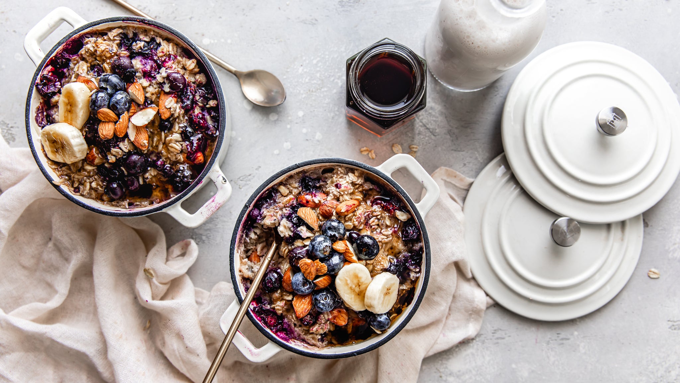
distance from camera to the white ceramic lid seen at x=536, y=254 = 0.369 metres
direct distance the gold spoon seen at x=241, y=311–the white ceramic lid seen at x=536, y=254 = 0.218 metres
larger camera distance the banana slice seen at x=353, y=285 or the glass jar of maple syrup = The glass jar of maple syrup
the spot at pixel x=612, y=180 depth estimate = 0.354 metres
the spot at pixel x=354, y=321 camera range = 0.313 metres
